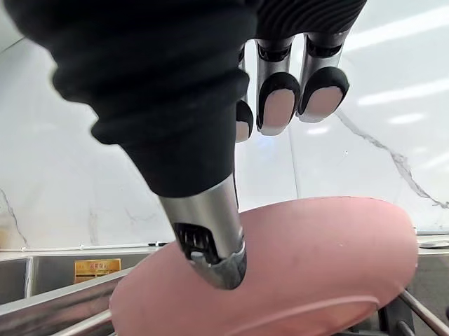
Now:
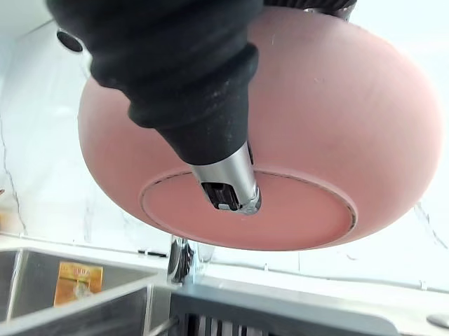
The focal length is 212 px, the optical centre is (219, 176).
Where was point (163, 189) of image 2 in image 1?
hidden
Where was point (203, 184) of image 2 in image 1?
on the gripper
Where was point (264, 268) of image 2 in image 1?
hidden
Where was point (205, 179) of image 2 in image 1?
on the gripper
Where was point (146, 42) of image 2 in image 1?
on the gripper
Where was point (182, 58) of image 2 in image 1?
on the gripper
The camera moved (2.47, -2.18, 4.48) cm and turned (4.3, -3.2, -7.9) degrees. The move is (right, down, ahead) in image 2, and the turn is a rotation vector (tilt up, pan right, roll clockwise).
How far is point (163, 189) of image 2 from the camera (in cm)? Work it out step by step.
Match in image 1: hidden, so can't triangulate
Estimated depth ≈ 13.7 cm
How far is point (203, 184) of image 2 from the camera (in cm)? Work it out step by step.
Match in image 1: it moves with the camera, so can't triangulate
Estimated depth ≈ 9.5 cm
